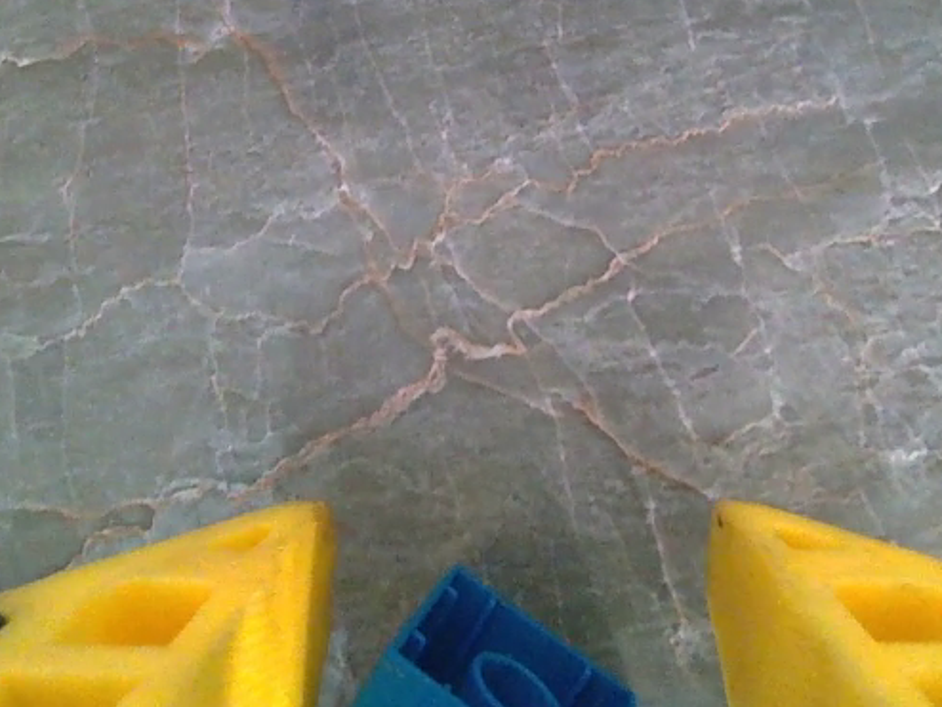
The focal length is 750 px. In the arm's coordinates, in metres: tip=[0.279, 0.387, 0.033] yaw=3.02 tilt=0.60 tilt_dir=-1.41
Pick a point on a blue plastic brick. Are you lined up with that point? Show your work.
Blue plastic brick: at (519, 660)
Going straight down, the gripper lands at: (544, 511)
Offset right in the image ≈ 0.002 m
Offset up in the image ≈ -0.010 m
Image right, in the arm's axes = (cos(yaw), sin(yaw)) = (cos(3.02), sin(3.02)) = (-0.993, 0.121)
Image up, in the arm's axes = (-sin(yaw), cos(yaw)) = (-0.121, -0.993)
Move = offset right × image right + offset up × image up = 0.002 × (-0.993, 0.121) + (-0.010) × (-0.121, -0.993) = (-0.001, 0.010) m
Goal = tip + move = (0.279, 0.387) + (-0.001, 0.010) = (0.278, 0.397) m
Distance to move = √((-0.001)² + 0.010²) = 0.010 m
Lined up (within 0.02 m)? 0.010 < 0.02, so yes
